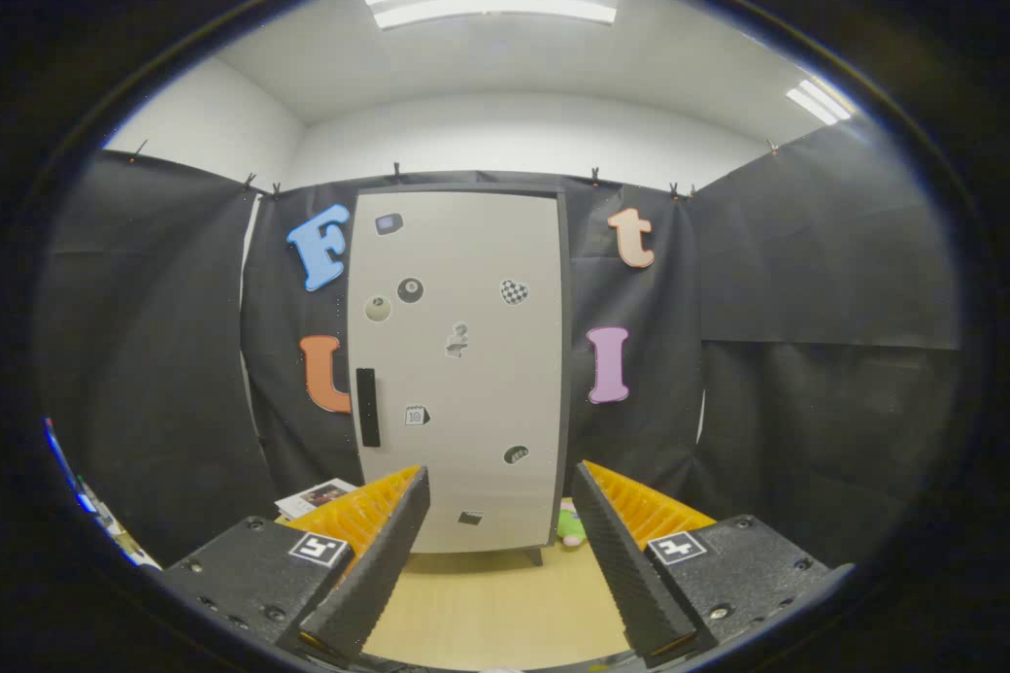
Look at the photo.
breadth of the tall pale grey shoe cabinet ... 0.368 m
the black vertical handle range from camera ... 0.495 m
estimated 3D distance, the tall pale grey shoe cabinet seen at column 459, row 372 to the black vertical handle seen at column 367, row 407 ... 0.175 m
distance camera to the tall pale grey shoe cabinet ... 0.519 m
